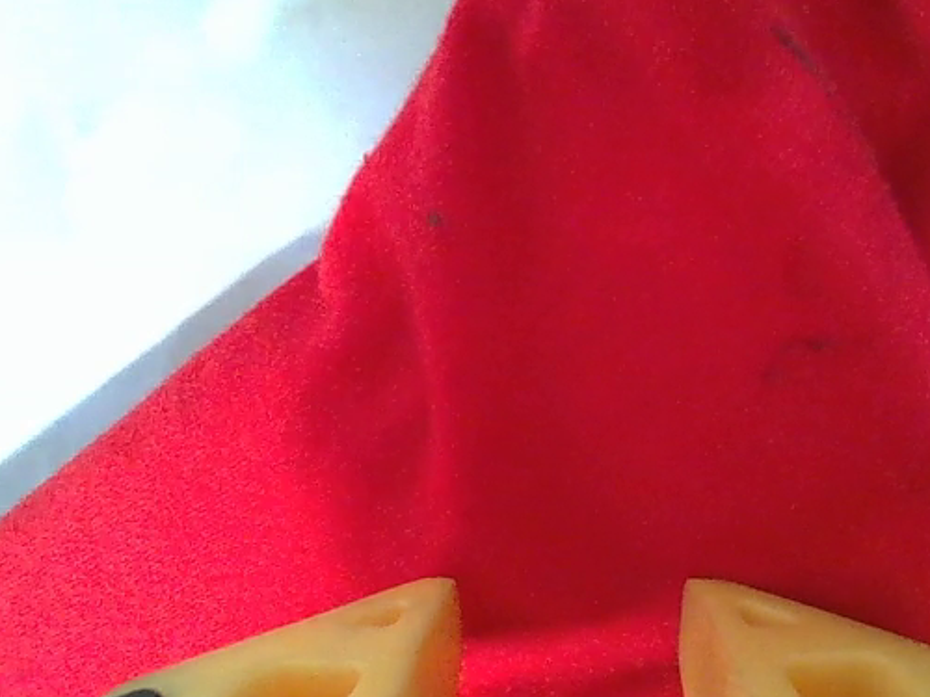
- Must the jaws be moved left so they line up with the red t-shirt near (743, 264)? Answer in JSON.
- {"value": false}
- What distance separates the red t-shirt from the camera? Answer in inches. Answer in JSON.
- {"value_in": 3.5}
- Q: Based on the wrist camera image, which vertical direction must the end effector shift to point directly at the red t-shirt? Answer in JSON.
- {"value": "up"}
